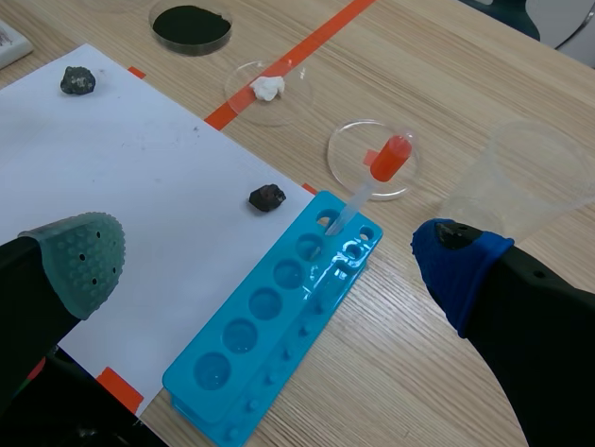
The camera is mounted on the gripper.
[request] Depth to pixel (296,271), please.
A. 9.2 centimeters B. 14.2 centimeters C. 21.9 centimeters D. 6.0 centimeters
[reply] C
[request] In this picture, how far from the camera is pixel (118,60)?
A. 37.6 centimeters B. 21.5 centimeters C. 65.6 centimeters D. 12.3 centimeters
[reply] A
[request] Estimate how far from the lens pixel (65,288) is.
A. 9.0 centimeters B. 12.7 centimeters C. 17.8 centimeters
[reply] A
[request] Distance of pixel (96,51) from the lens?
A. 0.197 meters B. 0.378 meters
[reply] B
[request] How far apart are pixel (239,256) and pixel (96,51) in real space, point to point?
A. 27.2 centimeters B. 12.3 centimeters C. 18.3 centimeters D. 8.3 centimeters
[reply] A
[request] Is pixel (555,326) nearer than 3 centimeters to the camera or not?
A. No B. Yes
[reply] A
